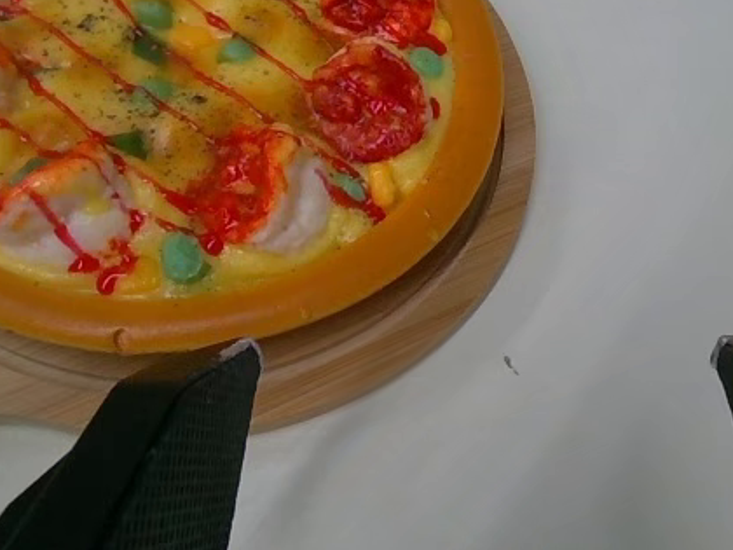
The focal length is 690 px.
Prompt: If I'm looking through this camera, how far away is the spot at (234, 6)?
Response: The camera is 0.189 meters from the spot at (234, 6).

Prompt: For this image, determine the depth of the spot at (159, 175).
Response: 0.163 meters, roughly.

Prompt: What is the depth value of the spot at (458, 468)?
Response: About 0.167 meters.

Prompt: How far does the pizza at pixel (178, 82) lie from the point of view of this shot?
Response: Its depth is about 0.177 meters.

